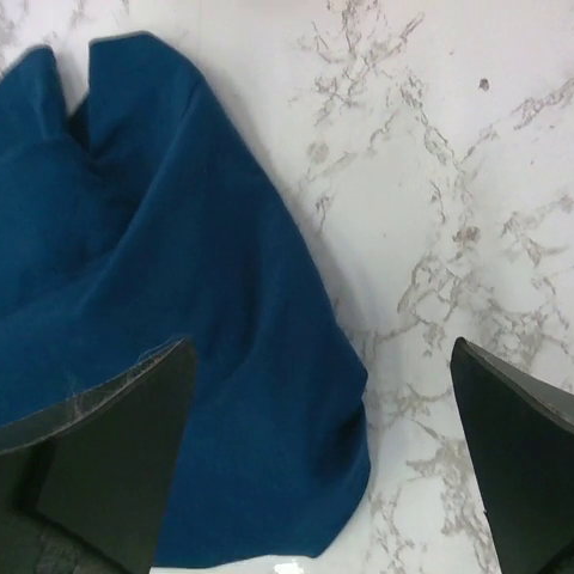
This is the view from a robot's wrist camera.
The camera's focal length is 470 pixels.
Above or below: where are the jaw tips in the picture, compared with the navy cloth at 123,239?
below
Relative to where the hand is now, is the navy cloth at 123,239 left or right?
left
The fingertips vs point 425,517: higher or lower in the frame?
higher
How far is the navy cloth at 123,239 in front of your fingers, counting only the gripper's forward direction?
about 9.2 cm
